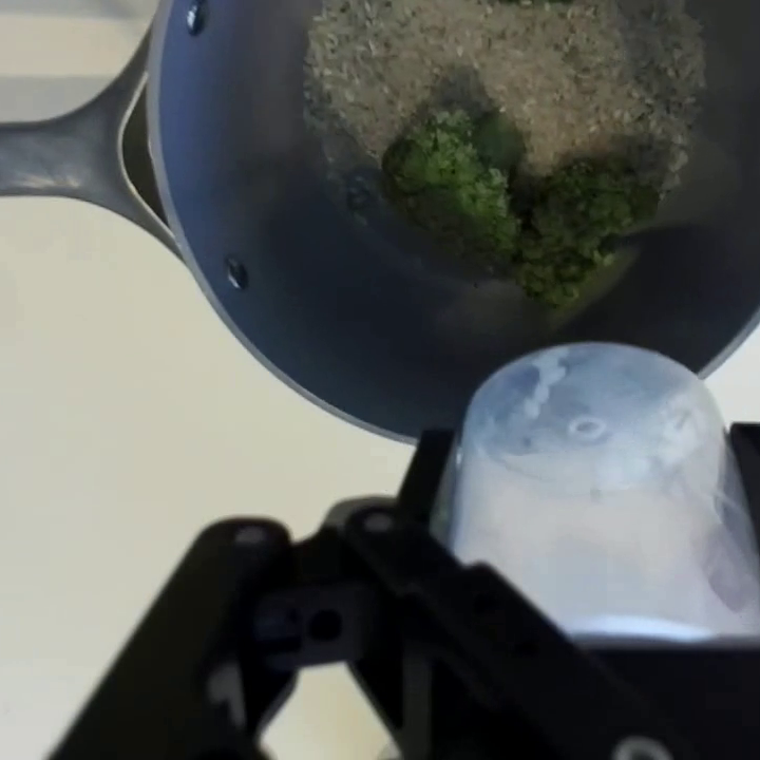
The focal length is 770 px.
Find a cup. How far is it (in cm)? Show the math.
Location: (607, 508)
Opposite edges: (439, 490), (742, 490)
Size in pixels = 742 - 439 = 303 px
Actual size ≈ 5.6 cm
Depth = focal length · actual size / size in pixels = 770 · 5.6 / 303 = 14.2 cm
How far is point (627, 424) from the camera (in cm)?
14.3
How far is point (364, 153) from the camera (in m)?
0.337
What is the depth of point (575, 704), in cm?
7.5
